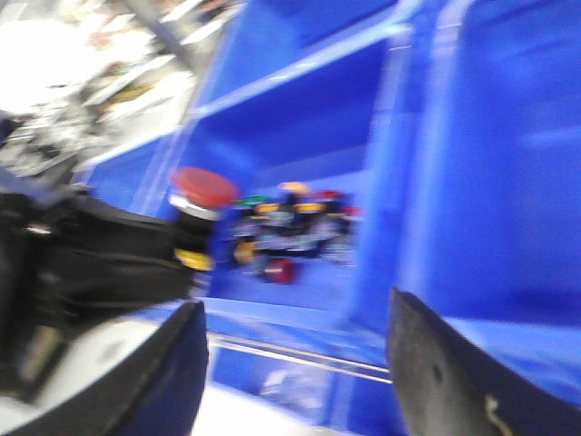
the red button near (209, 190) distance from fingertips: 14.8cm
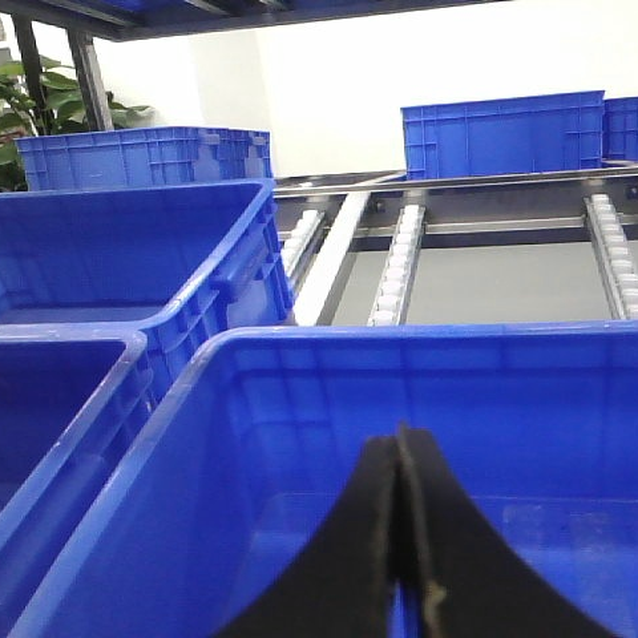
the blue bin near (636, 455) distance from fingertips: 40.4cm
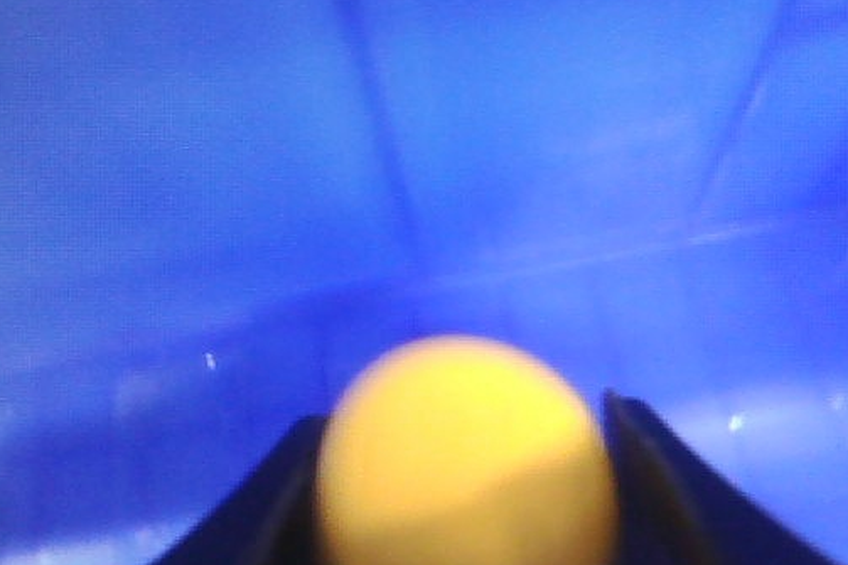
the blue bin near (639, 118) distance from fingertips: 7.1cm
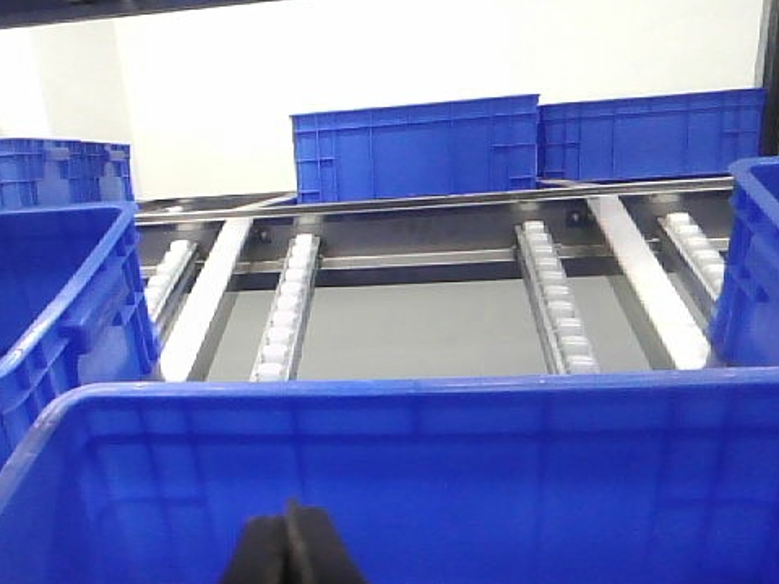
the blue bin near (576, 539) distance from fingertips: 40.4cm
